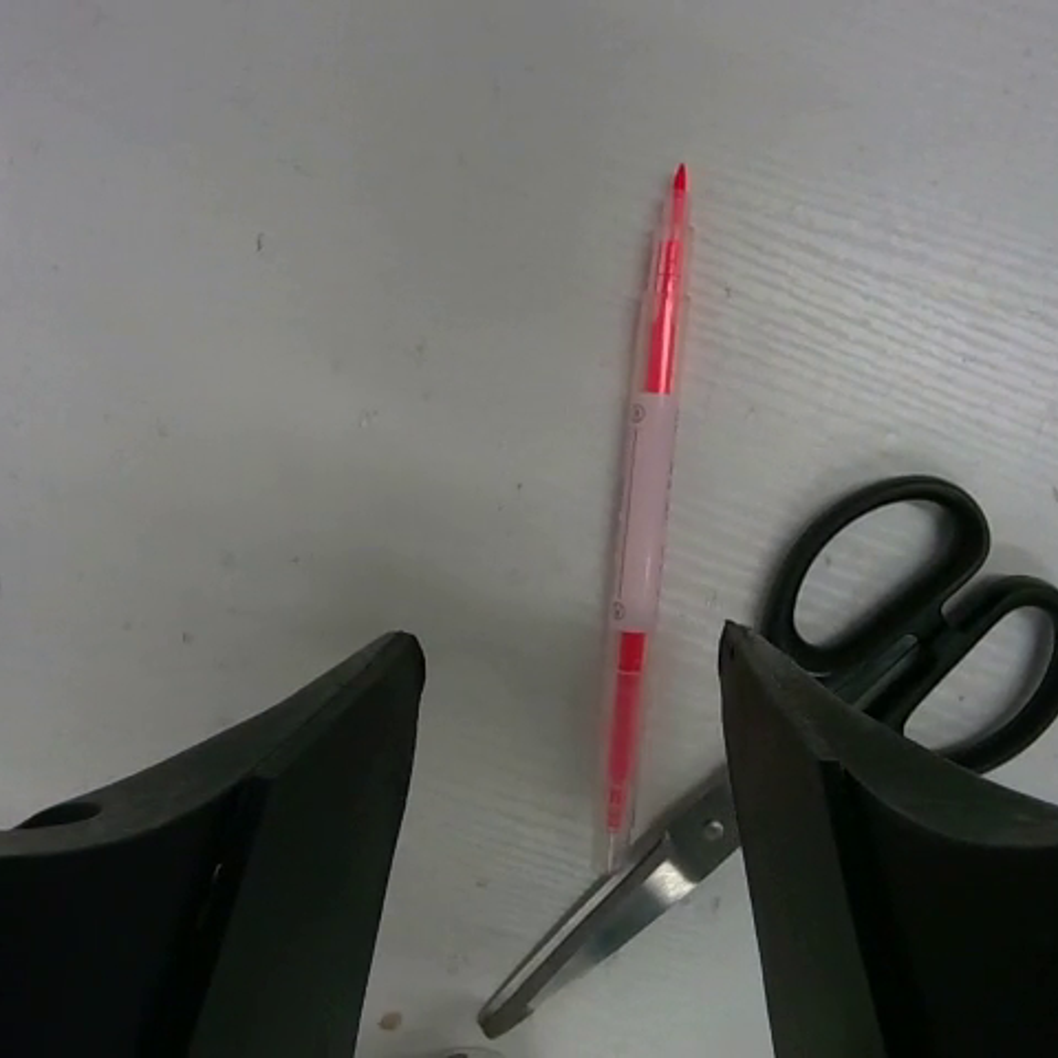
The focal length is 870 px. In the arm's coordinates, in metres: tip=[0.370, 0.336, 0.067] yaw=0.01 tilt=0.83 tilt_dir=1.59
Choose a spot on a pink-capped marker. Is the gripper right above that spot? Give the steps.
Pink-capped marker: pixel (655, 397)
Spot straight below the gripper: (578, 618)
Error right in the image ≈ 0.017 m
Error up in the image ≈ 0.045 m
Image right, in the arm's axes = (cos(yaw), sin(yaw)) = (cos(0.01), sin(0.01)) = (1.000, 0.010)
Image up, in the arm's axes = (-sin(yaw), cos(yaw)) = (-0.010, 1.000)
Move = error right × image right + error up × image up = 0.017 × (1.000, 0.010) + 0.045 × (-0.010, 1.000) = (0.017, 0.045) m
New position = tip + move = (0.370, 0.336) + (0.017, 0.045) = (0.387, 0.381) m
Length of the move = √(0.017² + 0.045²) = 0.048 m
Lined up (within 0.02 m)? 0.048 ≥ 0.02, so no
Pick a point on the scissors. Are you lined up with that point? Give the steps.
Scissors: pixel (907, 644)
Spot straight below the gripper: (578, 618)
Error right in the image ≈ 0.068 m
Error up in the image ≈ -0.006 m
Image right, in the arm's axes = (cos(yaw), sin(yaw)) = (cos(0.01), sin(0.01)) = (1.000, 0.010)
Image up, in the arm's axes = (-sin(yaw), cos(yaw)) = (-0.010, 1.000)
Move = error right × image right + error up × image up = 0.068 × (1.000, 0.010) + (-0.006) × (-0.010, 1.000) = (0.068, -0.005) m
New position = tip + move = (0.370, 0.336) + (0.068, -0.005) = (0.438, 0.331) m
Length of the move = √(0.068² + (-0.005)²) = 0.068 m
Lined up (within 0.02 m)? 0.068 ≥ 0.02, so no
